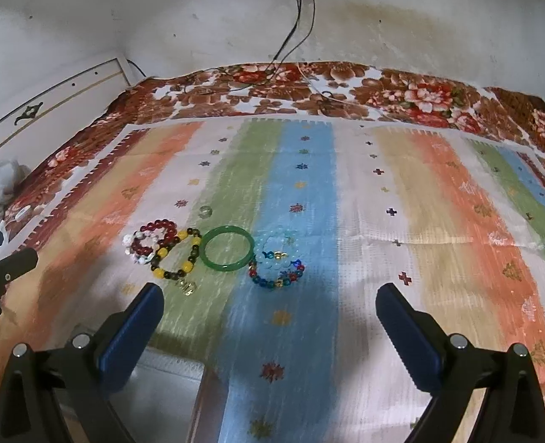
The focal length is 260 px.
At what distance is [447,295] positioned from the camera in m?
0.25

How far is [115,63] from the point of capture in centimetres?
93.1

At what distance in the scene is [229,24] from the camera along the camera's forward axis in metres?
0.84

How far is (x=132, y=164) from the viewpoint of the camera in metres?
0.54

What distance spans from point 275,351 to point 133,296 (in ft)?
0.61

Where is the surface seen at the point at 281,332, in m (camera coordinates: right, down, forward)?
(0.009, 0.112, 0.245)

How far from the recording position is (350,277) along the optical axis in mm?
289

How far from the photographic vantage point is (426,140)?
1.759 ft

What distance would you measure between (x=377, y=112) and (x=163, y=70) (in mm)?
1007

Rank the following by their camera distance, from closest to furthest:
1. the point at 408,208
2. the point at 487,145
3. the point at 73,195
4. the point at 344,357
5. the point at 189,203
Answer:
the point at 344,357, the point at 408,208, the point at 189,203, the point at 73,195, the point at 487,145

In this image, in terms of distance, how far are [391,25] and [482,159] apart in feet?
2.09

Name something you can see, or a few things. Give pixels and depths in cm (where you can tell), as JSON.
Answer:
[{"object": "green bangle", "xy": [227, 249]}, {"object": "open metal tin", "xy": [170, 400]}, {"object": "small ring", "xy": [205, 212]}, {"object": "blue bead bracelet", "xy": [278, 263]}, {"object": "striped cloth", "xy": [440, 216], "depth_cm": 34.5}, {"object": "floral blanket", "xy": [419, 94], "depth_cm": 68.2}]

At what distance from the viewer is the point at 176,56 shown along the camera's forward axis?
972 mm

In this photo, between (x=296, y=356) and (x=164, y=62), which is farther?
(x=164, y=62)

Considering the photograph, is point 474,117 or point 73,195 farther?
point 474,117

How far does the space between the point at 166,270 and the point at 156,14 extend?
3.974ft

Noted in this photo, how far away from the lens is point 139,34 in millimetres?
899

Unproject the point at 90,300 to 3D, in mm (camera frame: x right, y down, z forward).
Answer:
(-239, 106, 269)
